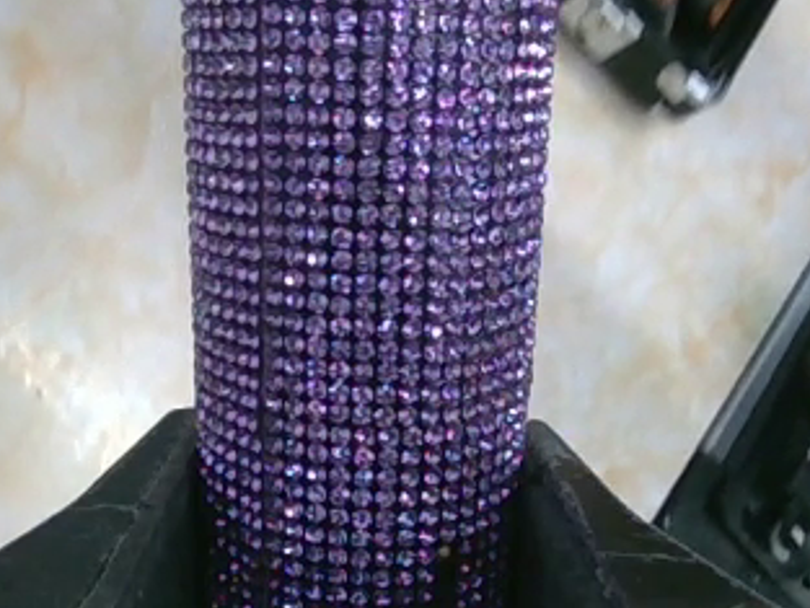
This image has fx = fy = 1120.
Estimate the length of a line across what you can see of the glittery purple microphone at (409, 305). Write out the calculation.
Real size ≈ 3.4 cm
Edges: (195, 305), (534, 305)
Size in pixels = 534 - 195 = 339 px
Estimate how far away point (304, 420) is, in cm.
10.9
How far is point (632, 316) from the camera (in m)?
0.457
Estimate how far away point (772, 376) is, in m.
0.483
